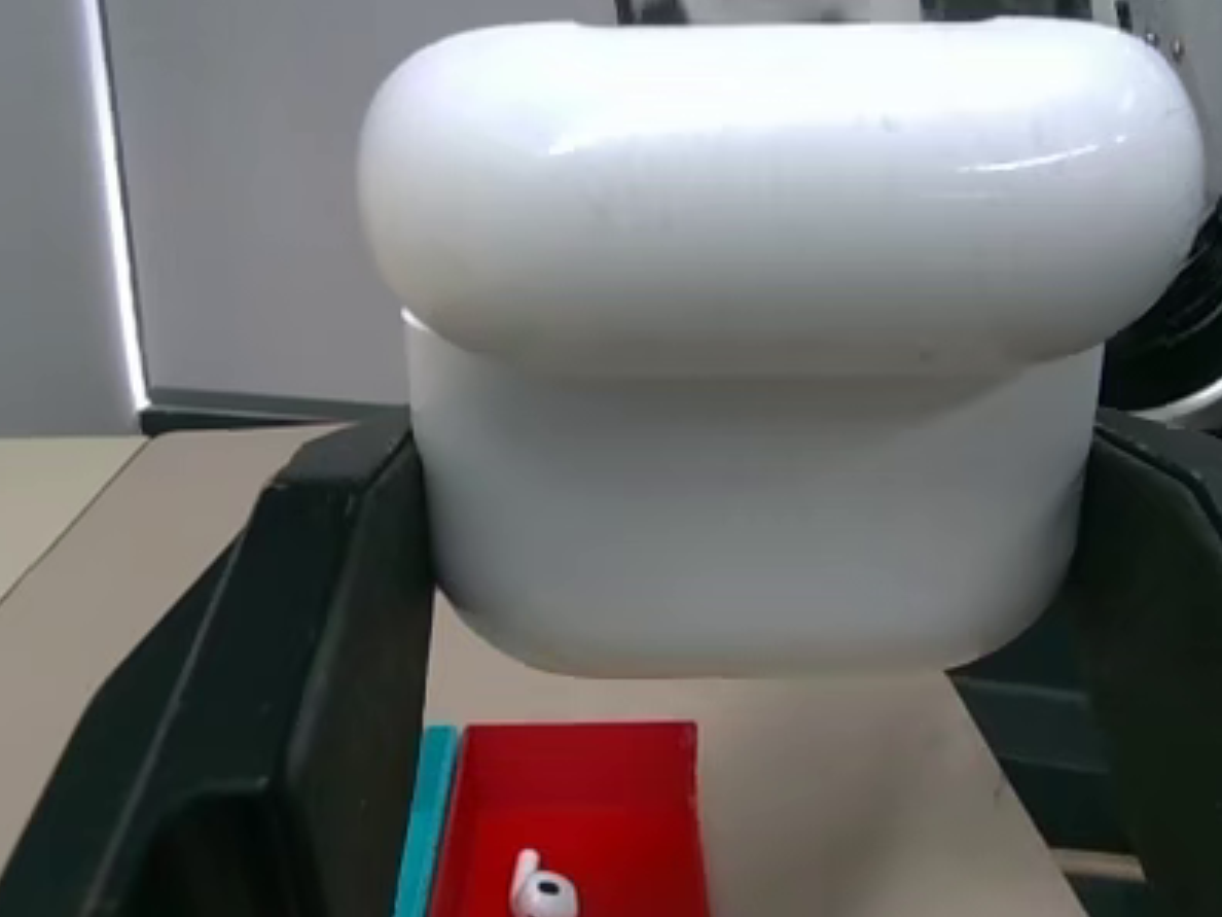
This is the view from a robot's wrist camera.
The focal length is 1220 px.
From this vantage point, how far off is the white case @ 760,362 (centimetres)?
Approx. 7.7 cm.
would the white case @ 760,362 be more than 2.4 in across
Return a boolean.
False
